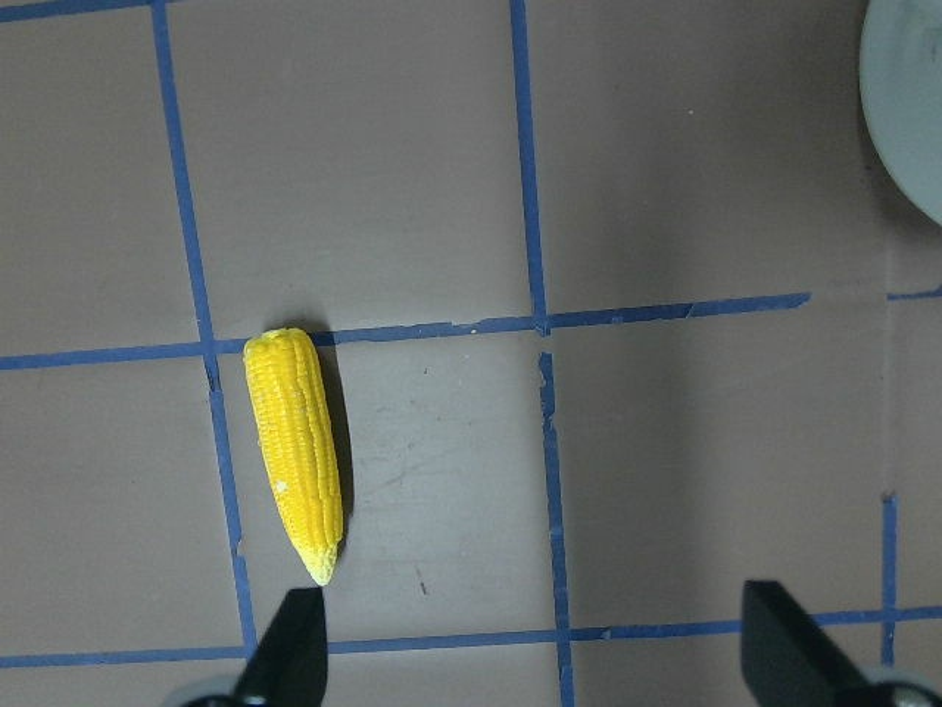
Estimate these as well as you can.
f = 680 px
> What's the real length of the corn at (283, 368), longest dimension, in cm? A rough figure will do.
That's around 19 centimetres.
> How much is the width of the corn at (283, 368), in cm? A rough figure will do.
Just about 5 centimetres.
